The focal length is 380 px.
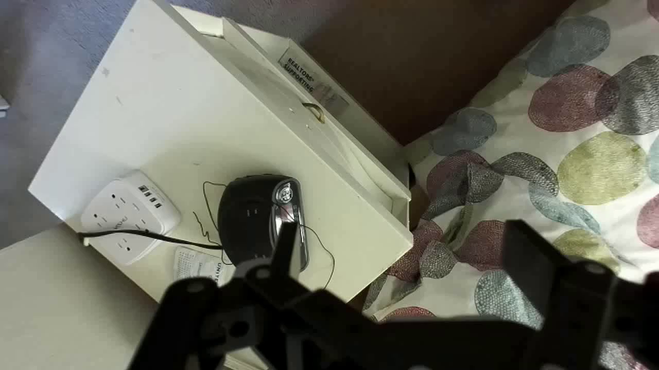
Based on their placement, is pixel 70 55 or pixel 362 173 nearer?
pixel 362 173

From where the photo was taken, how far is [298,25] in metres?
1.071

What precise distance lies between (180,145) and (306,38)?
69.5 centimetres

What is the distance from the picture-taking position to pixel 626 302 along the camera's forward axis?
11.1 cm

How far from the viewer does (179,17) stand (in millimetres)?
474

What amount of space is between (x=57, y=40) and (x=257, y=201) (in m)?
1.300

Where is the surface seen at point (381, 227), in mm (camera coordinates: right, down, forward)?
(64, 52, 491)

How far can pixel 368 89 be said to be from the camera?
1.088m

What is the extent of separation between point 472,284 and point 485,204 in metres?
0.144

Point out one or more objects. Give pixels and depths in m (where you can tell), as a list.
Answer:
- thin wire (332, 257)
- printed packet (198, 264): 0.557 m
- white power block (128, 210): 0.504 m
- small handle (317, 112): 0.619 m
- thicker cord (180, 240)

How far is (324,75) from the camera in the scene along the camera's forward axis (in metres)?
1.010

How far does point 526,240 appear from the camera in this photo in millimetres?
139

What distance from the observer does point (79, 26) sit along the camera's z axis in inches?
49.70

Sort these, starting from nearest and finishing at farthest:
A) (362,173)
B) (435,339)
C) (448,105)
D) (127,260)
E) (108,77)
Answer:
(435,339) → (108,77) → (127,260) → (362,173) → (448,105)

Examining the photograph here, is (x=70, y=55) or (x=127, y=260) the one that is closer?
(x=127, y=260)

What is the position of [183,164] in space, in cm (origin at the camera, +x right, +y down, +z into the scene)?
(-20.3, -3.1, 51.4)

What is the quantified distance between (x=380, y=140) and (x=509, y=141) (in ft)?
1.304

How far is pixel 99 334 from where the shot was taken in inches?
21.44
